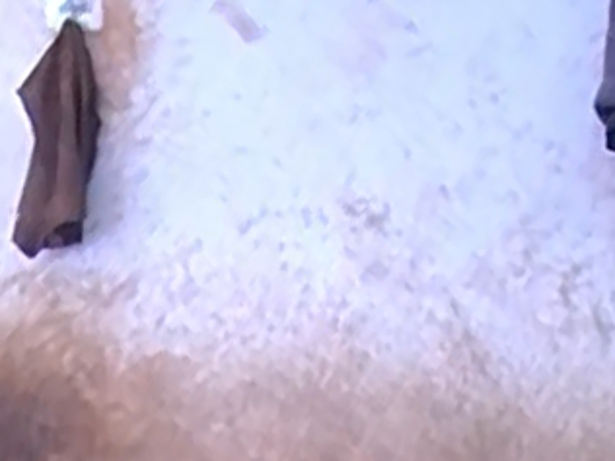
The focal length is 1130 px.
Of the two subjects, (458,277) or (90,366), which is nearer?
(458,277)

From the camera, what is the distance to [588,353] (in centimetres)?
141.2

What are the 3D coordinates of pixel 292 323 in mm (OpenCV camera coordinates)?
(-19, 124, 1504)

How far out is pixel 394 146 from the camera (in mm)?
1467

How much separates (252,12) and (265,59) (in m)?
0.062

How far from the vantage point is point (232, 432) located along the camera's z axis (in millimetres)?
1531

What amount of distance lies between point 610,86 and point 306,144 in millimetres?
391

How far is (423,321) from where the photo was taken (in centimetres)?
144.2

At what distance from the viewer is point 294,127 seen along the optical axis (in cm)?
148.5

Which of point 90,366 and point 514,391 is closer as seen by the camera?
point 514,391

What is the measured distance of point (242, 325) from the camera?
1.534 meters

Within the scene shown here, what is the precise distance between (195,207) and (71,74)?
0.240 m

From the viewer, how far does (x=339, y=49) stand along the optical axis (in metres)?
1.459

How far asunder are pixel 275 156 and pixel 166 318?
271 mm

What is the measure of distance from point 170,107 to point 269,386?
394 millimetres

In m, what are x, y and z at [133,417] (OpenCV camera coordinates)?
(-0.240, 0.258, 1.573)

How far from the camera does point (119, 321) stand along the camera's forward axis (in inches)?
61.58

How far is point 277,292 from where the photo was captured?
4.961 feet

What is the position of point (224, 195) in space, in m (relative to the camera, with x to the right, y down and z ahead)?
(-0.109, -0.046, 1.509)

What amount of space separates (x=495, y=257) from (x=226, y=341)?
0.382m
